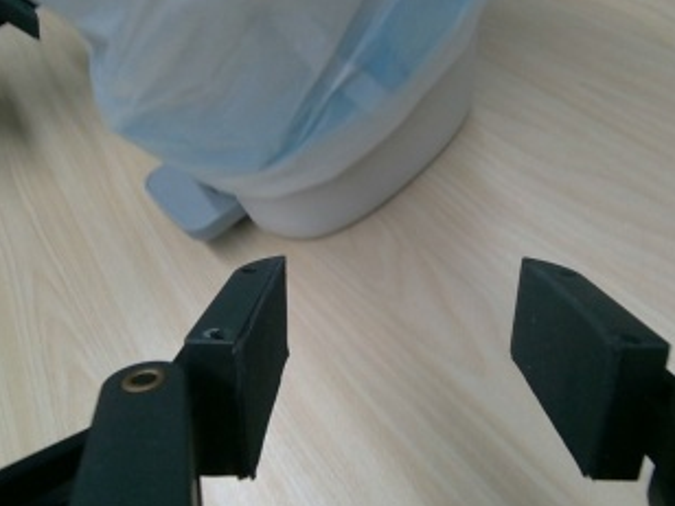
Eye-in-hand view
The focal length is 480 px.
<question>Compute the depth of the spot at (310,29) in camera coordinates. (Unit: cm)</question>
<answer>16.2 cm.</answer>
<question>How far into the scene is the bagged cooker at (275,93), counting from the camera in cm?</question>
<answer>17.7 cm.</answer>
<question>Need depth of the spot at (399,130) from the camera. (Unit: cm)</question>
<answer>24.3 cm.</answer>
<question>Is the spot at (285,143) nearer the camera than the spot at (327,246), or is it the reverse?</question>
<answer>The spot at (285,143).</answer>
